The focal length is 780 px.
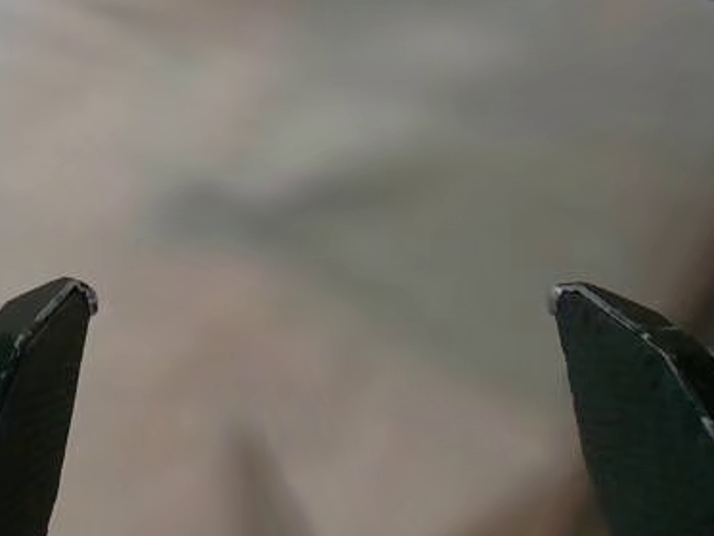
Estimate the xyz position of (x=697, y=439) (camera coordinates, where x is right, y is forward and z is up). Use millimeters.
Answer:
(34, 84, -17)

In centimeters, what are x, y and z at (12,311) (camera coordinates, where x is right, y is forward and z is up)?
(-4.2, 9.1, -0.5)

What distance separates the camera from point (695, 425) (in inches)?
3.33

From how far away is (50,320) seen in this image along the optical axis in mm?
89

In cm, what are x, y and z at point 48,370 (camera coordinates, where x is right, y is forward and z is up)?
(-3.7, 9.1, -1.2)

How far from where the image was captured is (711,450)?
82 millimetres

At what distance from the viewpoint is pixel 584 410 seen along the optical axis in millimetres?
111

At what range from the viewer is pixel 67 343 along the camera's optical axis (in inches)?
3.82

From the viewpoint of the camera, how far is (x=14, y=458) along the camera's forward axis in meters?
0.080

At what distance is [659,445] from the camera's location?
91 mm

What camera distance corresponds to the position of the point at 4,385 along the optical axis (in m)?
0.077

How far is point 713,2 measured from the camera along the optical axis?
0.207m
